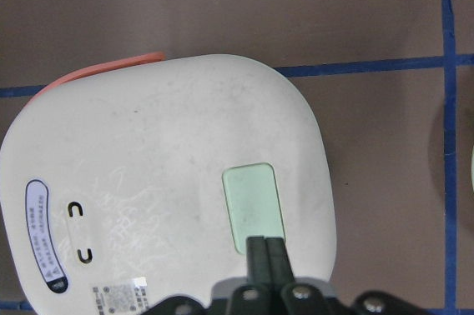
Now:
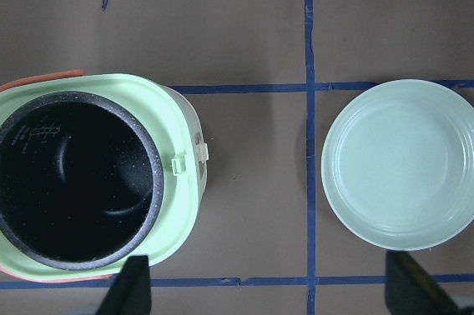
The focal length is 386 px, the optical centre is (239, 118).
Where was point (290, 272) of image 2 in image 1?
[422, 303]
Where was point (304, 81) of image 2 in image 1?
[440, 52]
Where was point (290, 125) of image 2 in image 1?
[422, 113]
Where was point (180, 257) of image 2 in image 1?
hidden
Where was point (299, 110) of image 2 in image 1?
[433, 92]
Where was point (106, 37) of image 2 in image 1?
[177, 9]
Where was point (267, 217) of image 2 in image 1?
[391, 232]
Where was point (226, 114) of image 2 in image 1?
[334, 101]
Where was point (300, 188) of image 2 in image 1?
[435, 196]
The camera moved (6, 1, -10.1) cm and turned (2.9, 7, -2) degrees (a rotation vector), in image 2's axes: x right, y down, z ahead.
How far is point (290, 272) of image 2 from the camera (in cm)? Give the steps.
Match in image 1: (422, 303)
Lens distortion: small
Corrected for the turn = (422, 303) rotated by (-2.9, -7, 2) degrees = (364, 323)
Shift in x = 364 - 290 = 74 px
Pixels from centre = 364 - 239 = 125 px
Depth = (focal length * move right - pixels from centre * move ahead) / shift = (386 * 6 - 125 * (-10.1)) / 74 = (2316 - (-1262.5)) / 74 = 3578.5 / 74 = 48.4 cm
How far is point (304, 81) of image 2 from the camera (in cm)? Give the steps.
Match in image 1: (440, 52)
Lens distortion: small
Corrected for the turn = (440, 52) rotated by (-2.9, -7, 2) degrees = (384, 81)
Shift in x = 384 - 304 = 80 px
Pixels from centre = 384 - 239 = 145 px
Depth = (focal length * move right - pixels from centre * move ahead) / shift = (386 * 6 - 145 * (-10.1)) / 80 = (2316 - (-1464.5)) / 80 = 3780.5 / 80 = 47.3 cm
